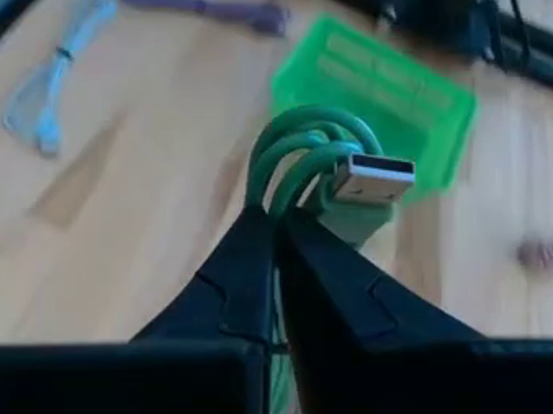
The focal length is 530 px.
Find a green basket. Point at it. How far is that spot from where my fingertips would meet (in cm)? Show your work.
Where the fingertips would meet: at (281, 227), depth ≈ 10.9 cm
Green basket: at (344, 71), depth ≈ 48.3 cm
Ahead = object depth - fingertip depth = 48.3 - 10.9 = 37.4 cm
Right of the fingertips ≈ 9.3 cm
Down from the fingertips ≈ -7.8 cm
Straight-line distance = √(ahead² + right² + down²) = √(37.4² + 9.3² + (-7.8)²) = 39.3 cm
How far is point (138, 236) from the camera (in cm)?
37.1
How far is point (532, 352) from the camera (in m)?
0.04
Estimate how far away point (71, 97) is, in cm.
42.4
